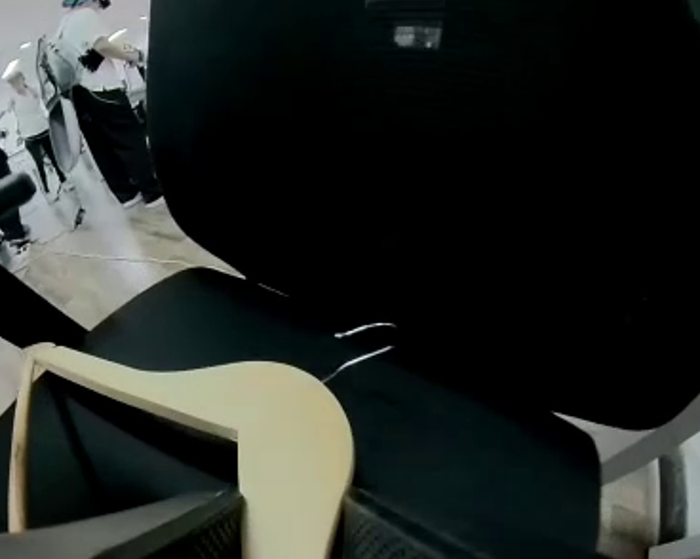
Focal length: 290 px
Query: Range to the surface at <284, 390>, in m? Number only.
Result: 0.110
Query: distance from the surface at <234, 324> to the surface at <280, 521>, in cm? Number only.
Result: 20.3
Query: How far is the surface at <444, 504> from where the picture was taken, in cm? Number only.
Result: 14.6
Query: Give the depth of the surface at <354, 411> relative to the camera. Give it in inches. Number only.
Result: 7.6
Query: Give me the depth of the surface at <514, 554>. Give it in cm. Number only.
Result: 12.1
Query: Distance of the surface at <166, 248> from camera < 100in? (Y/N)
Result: Y
